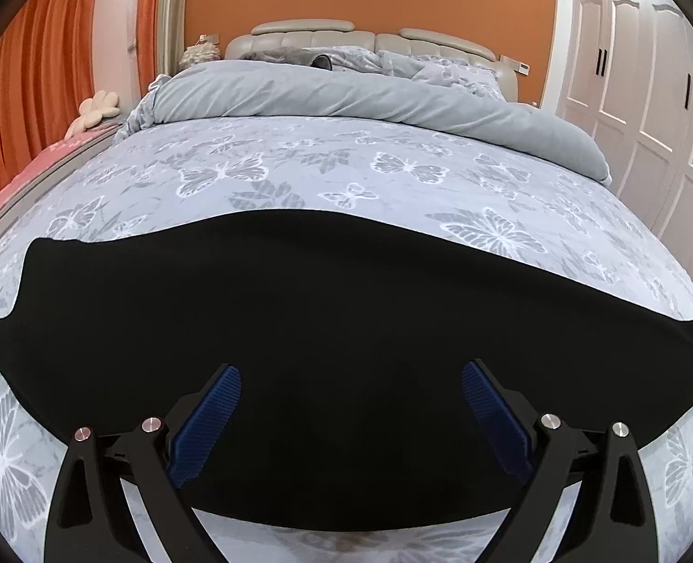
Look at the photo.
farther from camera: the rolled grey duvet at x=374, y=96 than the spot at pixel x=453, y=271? Yes.
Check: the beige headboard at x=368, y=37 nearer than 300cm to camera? Yes.
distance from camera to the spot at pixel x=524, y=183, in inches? 18.4in.
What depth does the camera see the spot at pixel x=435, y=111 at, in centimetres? 68.0cm.
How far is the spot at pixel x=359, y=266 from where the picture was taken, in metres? 0.212m.
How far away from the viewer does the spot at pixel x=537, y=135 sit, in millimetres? 643mm.
